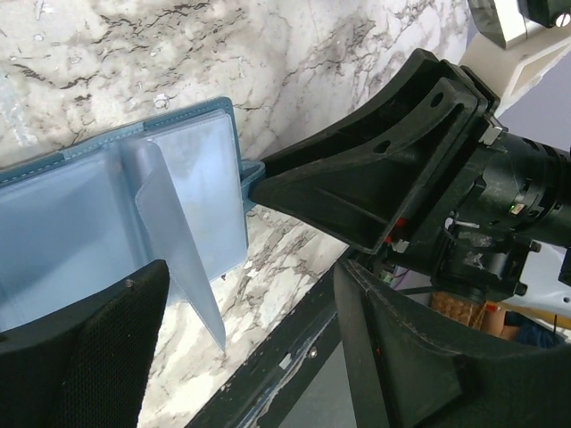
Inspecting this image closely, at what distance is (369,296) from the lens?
104mm

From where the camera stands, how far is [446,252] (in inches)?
16.93

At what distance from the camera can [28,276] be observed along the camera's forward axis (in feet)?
0.465

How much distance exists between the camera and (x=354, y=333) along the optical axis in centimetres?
11.7

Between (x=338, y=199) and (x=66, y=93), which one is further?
(x=338, y=199)

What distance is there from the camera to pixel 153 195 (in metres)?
0.175

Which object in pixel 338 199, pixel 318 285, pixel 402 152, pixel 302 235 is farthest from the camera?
pixel 318 285

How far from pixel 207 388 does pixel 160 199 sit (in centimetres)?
16.7

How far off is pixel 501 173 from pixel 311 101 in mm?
139

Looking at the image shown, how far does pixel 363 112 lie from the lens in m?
0.232

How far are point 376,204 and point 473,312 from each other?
711 mm

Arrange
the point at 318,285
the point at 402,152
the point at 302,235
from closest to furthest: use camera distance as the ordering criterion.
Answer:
the point at 402,152
the point at 302,235
the point at 318,285

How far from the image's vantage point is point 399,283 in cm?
59.9

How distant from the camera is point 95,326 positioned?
83mm

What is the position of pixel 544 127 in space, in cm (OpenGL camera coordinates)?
(39.7, 13.3, -60.7)

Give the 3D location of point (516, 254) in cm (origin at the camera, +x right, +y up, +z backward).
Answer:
(23.3, -4.1, -39.7)

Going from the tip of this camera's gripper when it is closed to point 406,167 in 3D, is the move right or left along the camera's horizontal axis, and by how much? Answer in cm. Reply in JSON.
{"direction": "right", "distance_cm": 7.7}

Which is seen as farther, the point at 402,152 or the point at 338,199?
the point at 338,199

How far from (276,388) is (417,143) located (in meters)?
0.272

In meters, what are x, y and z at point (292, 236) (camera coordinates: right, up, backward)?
(0.005, -0.019, -0.318)

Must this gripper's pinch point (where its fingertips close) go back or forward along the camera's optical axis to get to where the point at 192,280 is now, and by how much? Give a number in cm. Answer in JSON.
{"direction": "forward", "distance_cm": 5.4}

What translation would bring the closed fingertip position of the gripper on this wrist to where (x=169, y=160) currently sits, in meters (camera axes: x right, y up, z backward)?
(-0.042, 0.046, -0.036)

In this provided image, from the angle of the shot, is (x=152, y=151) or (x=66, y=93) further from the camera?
(x=152, y=151)

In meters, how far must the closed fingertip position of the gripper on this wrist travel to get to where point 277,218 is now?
0.146

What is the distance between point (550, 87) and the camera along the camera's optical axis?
0.574 m

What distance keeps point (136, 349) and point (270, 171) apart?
0.154 metres

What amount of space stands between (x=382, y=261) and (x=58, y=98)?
16.13 inches
